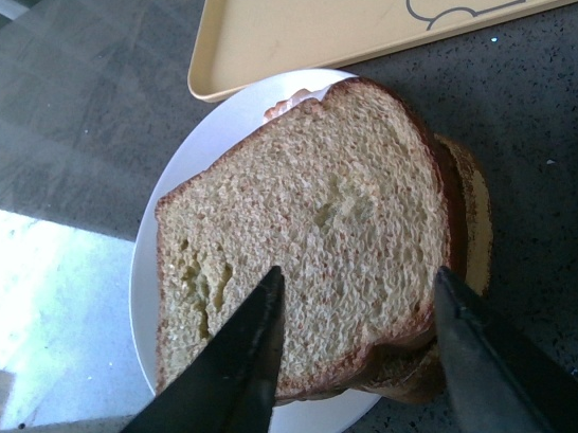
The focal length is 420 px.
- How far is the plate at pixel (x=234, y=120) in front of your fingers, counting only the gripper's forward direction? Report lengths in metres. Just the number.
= 0.178
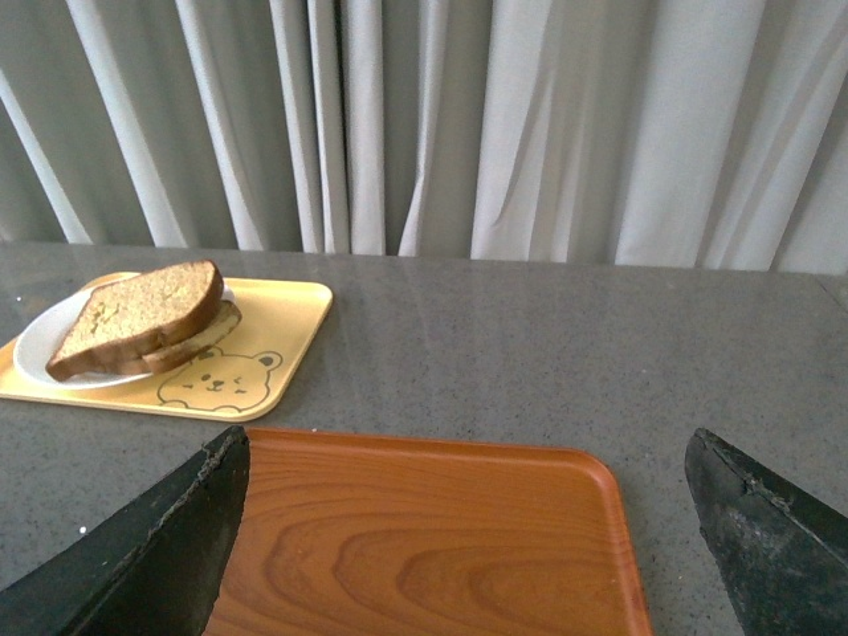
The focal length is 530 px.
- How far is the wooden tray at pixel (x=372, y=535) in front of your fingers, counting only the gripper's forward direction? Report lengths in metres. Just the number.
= 0.156
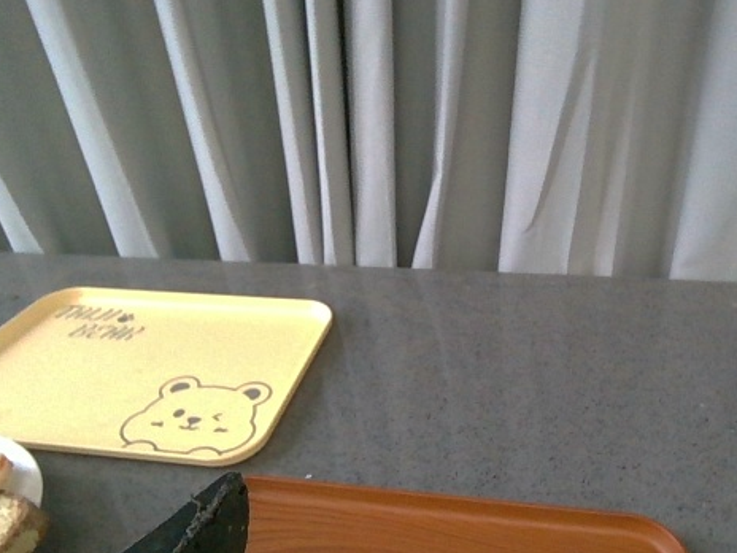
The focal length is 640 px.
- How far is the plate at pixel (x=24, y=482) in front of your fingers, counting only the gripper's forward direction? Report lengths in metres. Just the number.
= 0.220
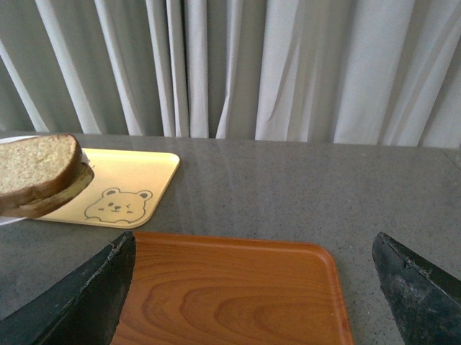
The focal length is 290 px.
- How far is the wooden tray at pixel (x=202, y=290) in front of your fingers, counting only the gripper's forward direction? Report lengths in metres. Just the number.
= 0.156
